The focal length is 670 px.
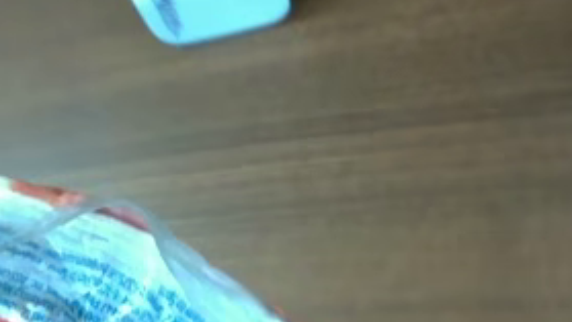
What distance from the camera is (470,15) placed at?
391mm

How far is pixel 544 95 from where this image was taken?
365 millimetres

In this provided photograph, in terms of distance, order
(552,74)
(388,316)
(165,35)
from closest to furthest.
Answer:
(388,316), (552,74), (165,35)

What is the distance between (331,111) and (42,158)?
7.59 inches

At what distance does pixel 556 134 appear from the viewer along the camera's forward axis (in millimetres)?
356

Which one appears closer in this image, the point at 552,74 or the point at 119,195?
the point at 552,74

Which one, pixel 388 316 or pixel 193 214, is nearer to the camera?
pixel 388 316

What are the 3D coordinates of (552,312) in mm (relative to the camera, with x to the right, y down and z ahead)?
(128, 74, 326)

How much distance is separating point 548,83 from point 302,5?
150 millimetres

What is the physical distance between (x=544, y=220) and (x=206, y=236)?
0.595 ft

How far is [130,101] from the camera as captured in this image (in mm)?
430

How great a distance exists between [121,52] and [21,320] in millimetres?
377

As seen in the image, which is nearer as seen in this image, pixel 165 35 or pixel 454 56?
pixel 454 56

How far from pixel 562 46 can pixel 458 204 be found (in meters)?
0.103

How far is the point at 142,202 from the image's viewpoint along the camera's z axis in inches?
15.81

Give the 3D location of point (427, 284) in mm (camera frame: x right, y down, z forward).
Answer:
(72, 64, 345)

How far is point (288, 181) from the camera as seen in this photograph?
38.3cm

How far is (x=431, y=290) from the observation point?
1.126 feet

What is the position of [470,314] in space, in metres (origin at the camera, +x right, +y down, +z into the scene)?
(0.092, 0.077, 0.335)

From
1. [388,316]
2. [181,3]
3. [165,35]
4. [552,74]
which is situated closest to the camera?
[388,316]

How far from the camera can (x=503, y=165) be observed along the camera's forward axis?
0.357 metres

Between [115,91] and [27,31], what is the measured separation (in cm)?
9.5

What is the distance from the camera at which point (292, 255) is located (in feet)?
1.205
